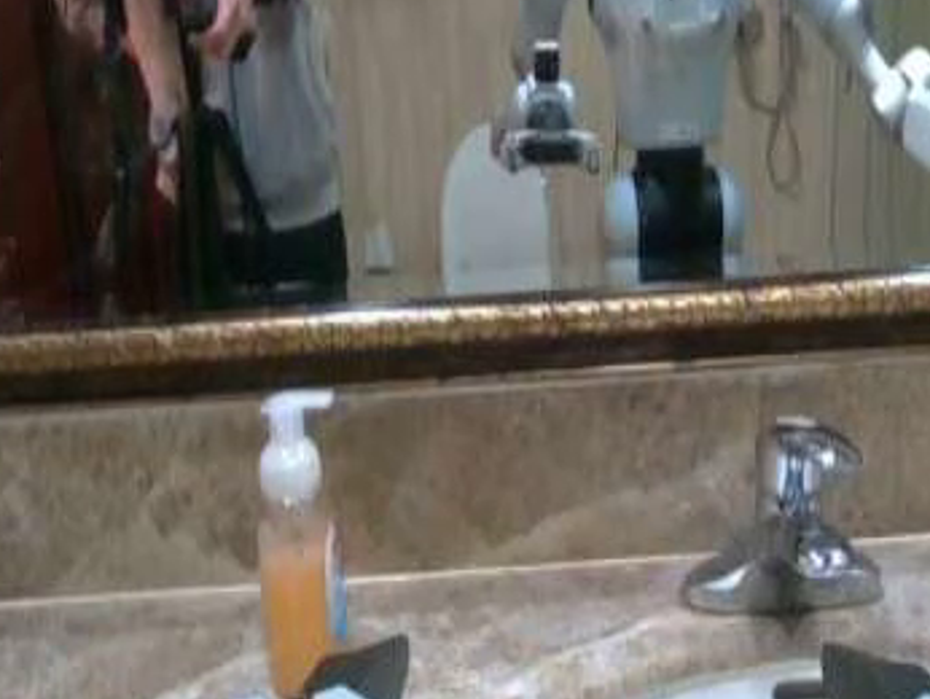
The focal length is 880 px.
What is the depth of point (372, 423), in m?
0.70
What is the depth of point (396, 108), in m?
2.49
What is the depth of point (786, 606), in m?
0.67
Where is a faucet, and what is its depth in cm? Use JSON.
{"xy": [791, 565], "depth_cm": 66.1}
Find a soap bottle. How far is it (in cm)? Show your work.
Pixel: (297, 533)
Edges: (260, 546), (338, 541)
Apparent size = √((338 − 260)² + (546 − 541)²) = 78 px
Real size ≈ 5.0 cm
Distance = focal length × real size / apparent size = 880 × 5.0 / 78 = 56.4 cm
